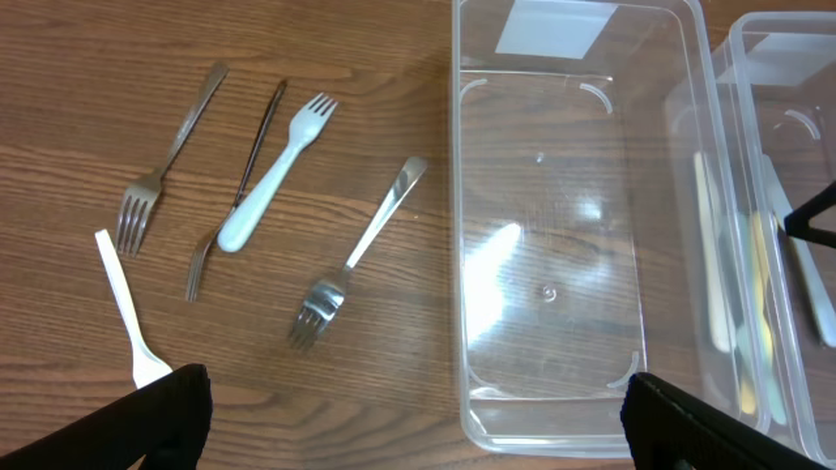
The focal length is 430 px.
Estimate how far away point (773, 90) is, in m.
0.400
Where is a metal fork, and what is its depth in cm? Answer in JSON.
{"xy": [327, 294], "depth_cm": 33.7}
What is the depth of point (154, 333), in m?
0.323
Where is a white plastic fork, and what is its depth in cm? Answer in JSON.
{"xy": [308, 122], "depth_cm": 36.3}
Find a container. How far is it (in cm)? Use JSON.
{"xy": [598, 263], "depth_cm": 36.3}
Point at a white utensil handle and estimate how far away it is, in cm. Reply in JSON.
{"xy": [242, 222], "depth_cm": 34.1}
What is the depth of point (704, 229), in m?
0.376
